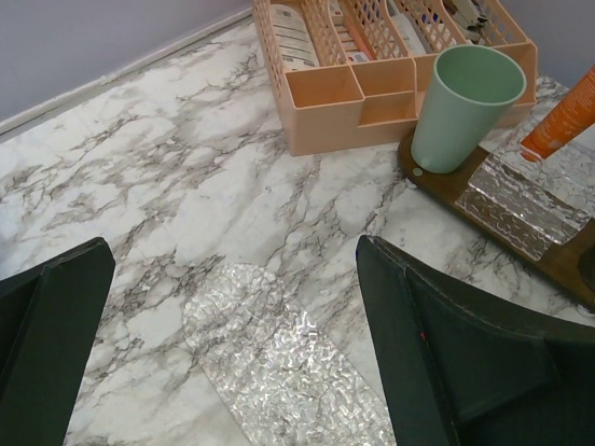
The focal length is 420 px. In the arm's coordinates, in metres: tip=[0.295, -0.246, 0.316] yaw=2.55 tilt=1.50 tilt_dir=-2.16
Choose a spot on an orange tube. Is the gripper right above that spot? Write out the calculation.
Orange tube: at (571, 116)
Spot straight below the gripper: (250, 400)
Gap right in the picture ~ 0.291 m
Gap up in the picture ~ 0.202 m
Picture right, in the arm's axes = (cos(yaw), sin(yaw)) = (cos(2.55), sin(2.55)) = (-0.830, 0.558)
Picture up, in the arm's axes = (-sin(yaw), cos(yaw)) = (-0.558, -0.830)
Move = gap right * picture right + gap up * picture up = 0.291 * (-0.830, 0.558) + 0.202 * (-0.558, -0.830) = (-0.354, -0.005) m
Target = tip + move = (0.295, -0.246) + (-0.354, -0.005) = (-0.059, -0.251) m
Length of the move = sqrt((-0.354)**2 + (-0.005)**2) = 0.354 m
Lined up (within 0.02 m)? 0.354 >= 0.02, so no
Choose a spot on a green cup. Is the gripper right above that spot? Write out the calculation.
Green cup: at (476, 82)
Spot straight below the gripper: (250, 400)
Gap right in the picture ~ 0.249 m
Gap up in the picture ~ 0.291 m
Picture right, in the arm's axes = (cos(yaw), sin(yaw)) = (cos(2.55), sin(2.55)) = (-0.830, 0.558)
Picture up, in the arm's axes = (-sin(yaw), cos(yaw)) = (-0.558, -0.830)
Move = gap right * picture right + gap up * picture up = 0.249 * (-0.830, 0.558) + 0.291 * (-0.558, -0.830) = (-0.369, -0.103) m
Target = tip + move = (0.295, -0.246) + (-0.369, -0.103) = (-0.074, -0.349) m
Length of the move = sqrt((-0.369)**2 + (-0.103)**2) = 0.383 m
Lined up (within 0.02 m)? 0.383 >= 0.02, so no
